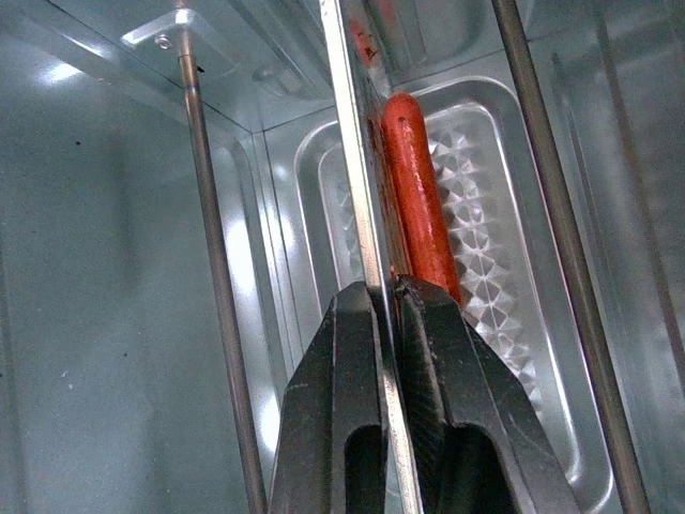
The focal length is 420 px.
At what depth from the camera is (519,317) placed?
0.228 m

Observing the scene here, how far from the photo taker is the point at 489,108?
0.236m

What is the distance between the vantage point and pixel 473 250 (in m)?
0.233

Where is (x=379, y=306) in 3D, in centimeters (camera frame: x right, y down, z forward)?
(0.8, 1.0, 8.3)

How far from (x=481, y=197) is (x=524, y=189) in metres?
0.023

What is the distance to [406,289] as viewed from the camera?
0.082 m

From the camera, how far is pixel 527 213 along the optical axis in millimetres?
228

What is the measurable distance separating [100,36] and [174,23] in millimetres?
27

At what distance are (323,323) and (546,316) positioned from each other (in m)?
0.191

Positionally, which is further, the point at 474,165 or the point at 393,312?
the point at 474,165

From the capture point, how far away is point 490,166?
236mm

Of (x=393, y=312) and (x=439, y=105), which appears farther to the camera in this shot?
(x=439, y=105)

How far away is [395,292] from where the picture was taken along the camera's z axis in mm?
87

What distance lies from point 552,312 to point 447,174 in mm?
94

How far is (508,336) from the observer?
0.227 meters

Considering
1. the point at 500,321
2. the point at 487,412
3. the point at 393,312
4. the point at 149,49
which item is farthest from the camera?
the point at 500,321

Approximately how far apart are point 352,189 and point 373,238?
0.036 ft

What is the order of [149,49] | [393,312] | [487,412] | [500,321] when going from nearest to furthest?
[487,412] < [393,312] < [149,49] < [500,321]

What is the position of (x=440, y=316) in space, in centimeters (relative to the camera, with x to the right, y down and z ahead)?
(1.8, 1.0, 7.4)

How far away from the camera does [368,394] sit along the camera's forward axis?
6.2 centimetres

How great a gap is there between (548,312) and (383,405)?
0.194m

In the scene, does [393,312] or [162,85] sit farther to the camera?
[162,85]

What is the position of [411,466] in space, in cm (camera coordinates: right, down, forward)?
(1.4, 4.0, 8.1)
